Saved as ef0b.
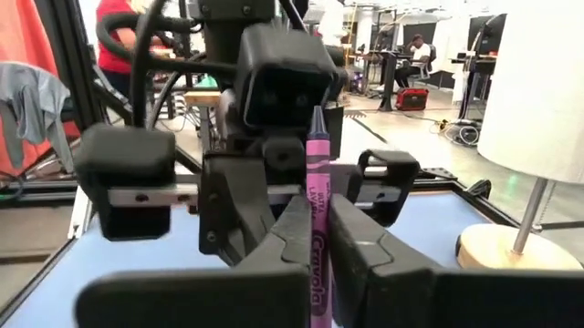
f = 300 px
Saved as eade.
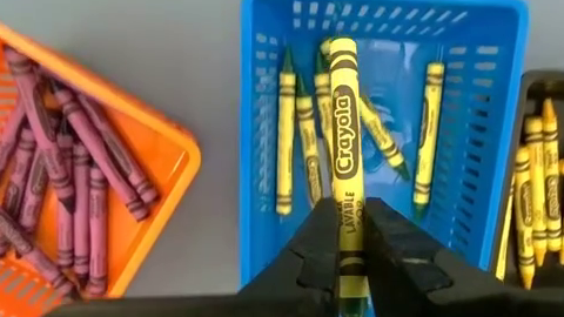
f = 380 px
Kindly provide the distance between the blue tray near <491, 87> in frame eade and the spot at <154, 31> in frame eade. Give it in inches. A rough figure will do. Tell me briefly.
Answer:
About 7 inches, straight-line.
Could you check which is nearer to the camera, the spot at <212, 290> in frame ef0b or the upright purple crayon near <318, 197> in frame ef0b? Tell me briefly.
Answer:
Going with the spot at <212, 290> in frame ef0b.
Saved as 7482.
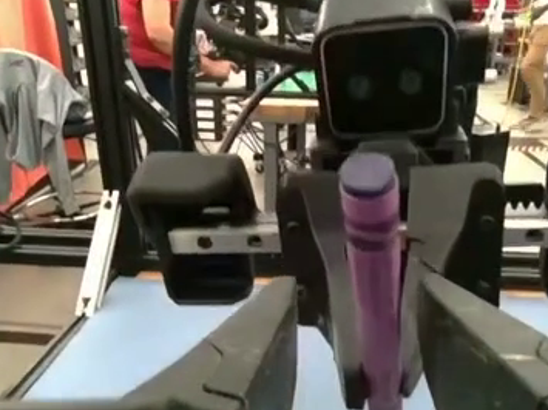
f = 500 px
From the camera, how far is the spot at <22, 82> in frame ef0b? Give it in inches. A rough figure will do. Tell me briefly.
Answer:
Roughly 72 inches.
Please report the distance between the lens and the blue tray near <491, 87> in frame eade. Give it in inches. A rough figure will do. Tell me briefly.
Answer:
Depth: 6 inches.
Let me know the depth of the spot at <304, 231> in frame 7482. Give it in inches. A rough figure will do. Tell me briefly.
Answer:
That's 7 inches.
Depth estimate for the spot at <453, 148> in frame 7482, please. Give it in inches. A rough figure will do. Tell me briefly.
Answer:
7 inches or so.
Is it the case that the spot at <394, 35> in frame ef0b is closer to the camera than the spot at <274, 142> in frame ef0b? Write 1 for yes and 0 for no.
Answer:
0
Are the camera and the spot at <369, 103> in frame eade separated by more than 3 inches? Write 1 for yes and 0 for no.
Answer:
1
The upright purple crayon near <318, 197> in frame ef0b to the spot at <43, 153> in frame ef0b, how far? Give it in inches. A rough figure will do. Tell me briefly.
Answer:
It's about 129 inches.
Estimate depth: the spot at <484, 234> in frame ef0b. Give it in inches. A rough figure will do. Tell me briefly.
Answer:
About 18 inches.
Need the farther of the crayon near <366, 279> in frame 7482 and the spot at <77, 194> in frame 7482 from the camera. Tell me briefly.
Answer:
The spot at <77, 194> in frame 7482 is the more distant one.
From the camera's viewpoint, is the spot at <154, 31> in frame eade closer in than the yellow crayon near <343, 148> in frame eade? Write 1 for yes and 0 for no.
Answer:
0
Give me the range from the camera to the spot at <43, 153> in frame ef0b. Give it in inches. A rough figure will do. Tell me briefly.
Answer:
The depth is 101 inches.
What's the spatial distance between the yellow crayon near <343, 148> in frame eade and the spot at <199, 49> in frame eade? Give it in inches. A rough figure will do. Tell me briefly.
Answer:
Close to 5 inches.
